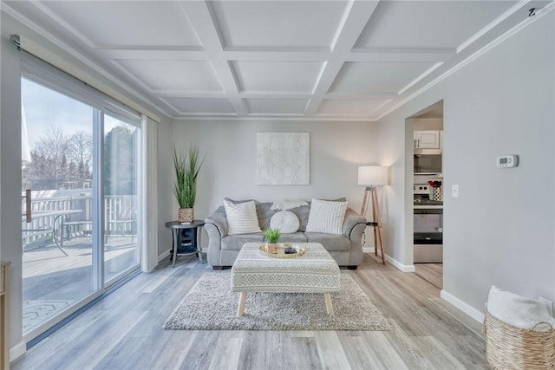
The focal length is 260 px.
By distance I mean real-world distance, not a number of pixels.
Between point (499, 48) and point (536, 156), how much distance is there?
3.26 ft

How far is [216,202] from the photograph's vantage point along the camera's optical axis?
15.4 feet

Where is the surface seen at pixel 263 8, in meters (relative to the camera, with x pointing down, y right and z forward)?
(-1.24, -0.10, 1.79)

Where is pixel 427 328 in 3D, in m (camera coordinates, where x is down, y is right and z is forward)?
(1.24, 1.30, 2.21)

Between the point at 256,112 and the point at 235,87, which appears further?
the point at 256,112

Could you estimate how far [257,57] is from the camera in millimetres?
2436

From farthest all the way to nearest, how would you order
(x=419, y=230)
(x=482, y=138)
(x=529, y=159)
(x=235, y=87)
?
(x=419, y=230)
(x=235, y=87)
(x=482, y=138)
(x=529, y=159)

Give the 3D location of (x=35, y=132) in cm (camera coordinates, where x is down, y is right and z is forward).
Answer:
(-43, -197, 209)

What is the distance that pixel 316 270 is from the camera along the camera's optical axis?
2354mm

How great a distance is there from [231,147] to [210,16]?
2926 millimetres

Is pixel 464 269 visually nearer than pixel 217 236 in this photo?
Yes

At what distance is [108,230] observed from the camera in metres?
3.05

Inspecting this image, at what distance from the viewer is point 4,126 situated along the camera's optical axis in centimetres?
178

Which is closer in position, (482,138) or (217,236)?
(482,138)

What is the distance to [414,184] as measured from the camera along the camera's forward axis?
4254 mm

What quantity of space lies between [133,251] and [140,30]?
290cm

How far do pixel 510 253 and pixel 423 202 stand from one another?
2.17 metres

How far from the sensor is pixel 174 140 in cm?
469

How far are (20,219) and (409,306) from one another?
348 centimetres

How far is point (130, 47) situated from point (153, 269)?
2879mm

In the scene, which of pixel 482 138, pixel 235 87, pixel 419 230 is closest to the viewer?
pixel 482 138

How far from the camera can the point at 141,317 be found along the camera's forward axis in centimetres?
238

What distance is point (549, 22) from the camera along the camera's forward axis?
69.9 inches
